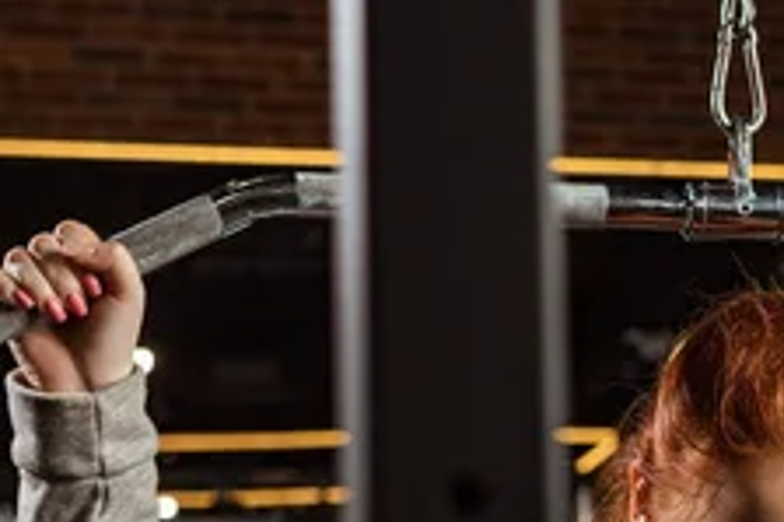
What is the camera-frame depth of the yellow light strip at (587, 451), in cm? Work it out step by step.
Edge pixels: (557, 442), (618, 442)
Physical span across the view ≈ 15.4 cm
Span in the image = 618 - 557 = 61 px
Focal length ≈ 2160 px
Distance = focal length * physical span / span in the image = 2160 * 15.4 / 61 = 545.3 cm
